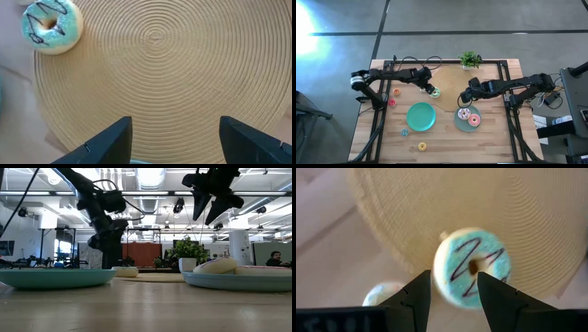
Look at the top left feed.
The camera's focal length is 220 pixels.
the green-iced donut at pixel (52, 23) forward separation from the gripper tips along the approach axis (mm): 212
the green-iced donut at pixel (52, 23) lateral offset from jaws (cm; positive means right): -16.0
